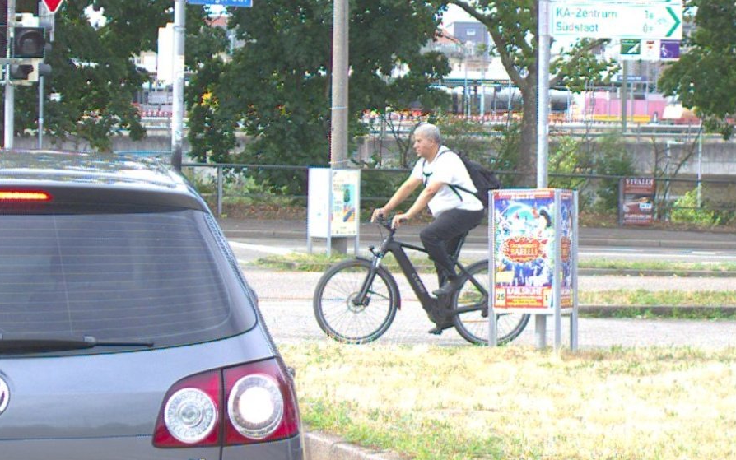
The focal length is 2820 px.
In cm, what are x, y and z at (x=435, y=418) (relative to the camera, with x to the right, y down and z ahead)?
(35, 98, 1476)

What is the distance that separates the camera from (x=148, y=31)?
165 ft

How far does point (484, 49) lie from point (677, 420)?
3601cm

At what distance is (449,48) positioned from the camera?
157ft

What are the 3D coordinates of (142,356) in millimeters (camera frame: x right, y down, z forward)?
(-644, 359, 8045)

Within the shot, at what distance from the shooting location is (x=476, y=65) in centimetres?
4923

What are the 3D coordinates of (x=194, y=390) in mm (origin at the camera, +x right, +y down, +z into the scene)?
(-415, 383, 6753)

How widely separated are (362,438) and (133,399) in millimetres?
7510

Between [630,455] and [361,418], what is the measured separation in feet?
5.86

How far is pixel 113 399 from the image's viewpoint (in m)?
6.66

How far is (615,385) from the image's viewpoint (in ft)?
58.6

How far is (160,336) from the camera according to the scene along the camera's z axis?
810 centimetres

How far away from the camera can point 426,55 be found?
4778 centimetres

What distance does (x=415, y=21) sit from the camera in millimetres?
47785

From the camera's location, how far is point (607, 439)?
13932mm
